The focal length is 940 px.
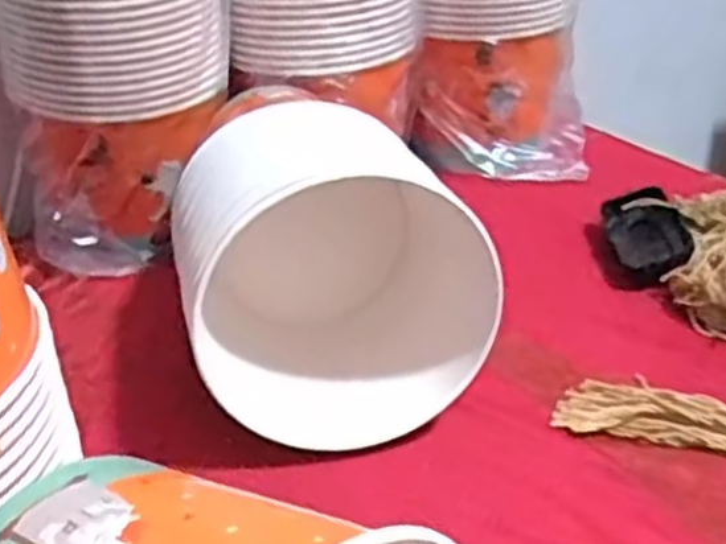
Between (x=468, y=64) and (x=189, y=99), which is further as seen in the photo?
(x=468, y=64)

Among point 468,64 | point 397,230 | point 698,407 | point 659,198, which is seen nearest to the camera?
point 698,407

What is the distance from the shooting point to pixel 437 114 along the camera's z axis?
34.48 inches

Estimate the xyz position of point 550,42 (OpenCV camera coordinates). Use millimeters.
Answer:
(165, -201, 831)

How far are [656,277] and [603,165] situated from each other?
8.19 inches

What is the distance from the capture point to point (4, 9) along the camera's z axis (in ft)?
2.169

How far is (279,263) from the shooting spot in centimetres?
62.5

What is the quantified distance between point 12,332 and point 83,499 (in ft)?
0.279

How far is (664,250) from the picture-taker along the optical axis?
0.736 m

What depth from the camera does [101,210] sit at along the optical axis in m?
0.736

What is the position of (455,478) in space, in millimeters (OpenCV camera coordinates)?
(50, 112, 513)

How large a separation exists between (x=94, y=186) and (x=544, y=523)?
16.84 inches

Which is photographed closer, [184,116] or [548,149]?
[184,116]

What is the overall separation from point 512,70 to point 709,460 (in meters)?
0.424

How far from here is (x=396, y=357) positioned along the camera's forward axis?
0.657 metres

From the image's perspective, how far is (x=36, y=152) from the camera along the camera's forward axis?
742mm

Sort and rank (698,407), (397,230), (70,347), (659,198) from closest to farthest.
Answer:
(698,407) → (397,230) → (70,347) → (659,198)

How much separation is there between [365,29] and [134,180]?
21.8 centimetres

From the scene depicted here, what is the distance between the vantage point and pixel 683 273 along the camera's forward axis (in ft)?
2.174

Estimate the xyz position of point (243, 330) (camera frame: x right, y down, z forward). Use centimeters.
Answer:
(-8.2, 4.0, 64.6)

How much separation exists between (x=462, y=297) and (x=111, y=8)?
31.7 cm

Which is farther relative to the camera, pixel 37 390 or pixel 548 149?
pixel 548 149

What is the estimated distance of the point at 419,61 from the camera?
0.854m
